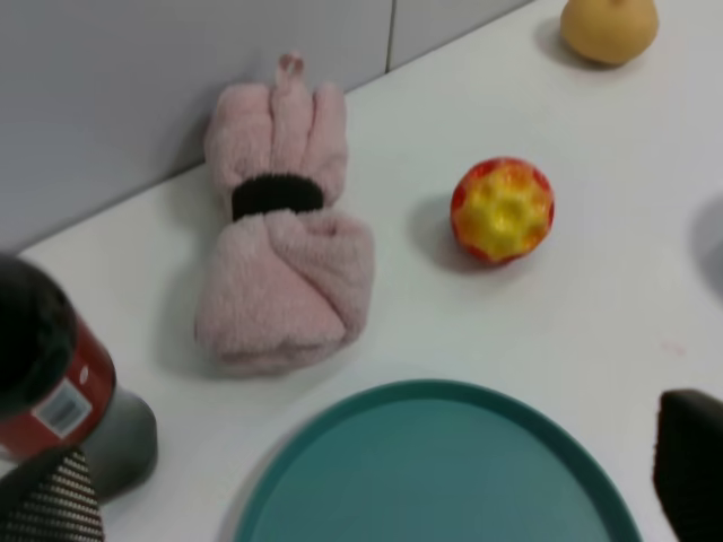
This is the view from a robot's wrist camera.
the toy seen at x=503, y=200 aperture needed (mm): 64
the green plate depth estimate (mm): 385
point-to-point distance the toy seen at x=503, y=200–the green plate seen at x=418, y=460 (mm): 166
the toy seen at x=503, y=200 depth (from camera) (mm): 428
